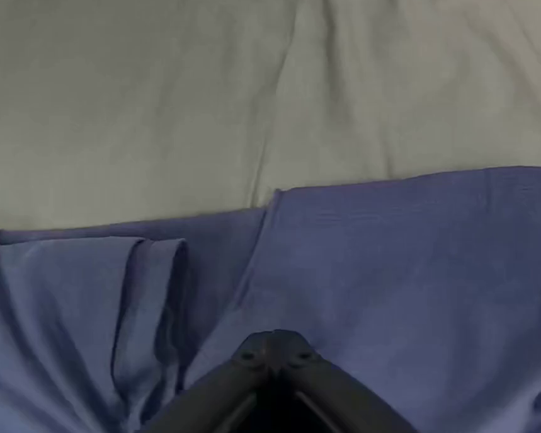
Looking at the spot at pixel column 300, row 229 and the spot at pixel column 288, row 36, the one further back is the spot at pixel column 288, row 36.
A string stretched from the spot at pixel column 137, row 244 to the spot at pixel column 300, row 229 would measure 3.2 inches.
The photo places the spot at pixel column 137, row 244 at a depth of 6.7 inches.
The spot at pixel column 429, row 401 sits 4.8 inches from the camera.
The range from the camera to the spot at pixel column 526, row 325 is 4.7 inches.
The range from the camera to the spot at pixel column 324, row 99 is 8.8 inches.
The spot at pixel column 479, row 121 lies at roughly 7.9 inches from the camera.
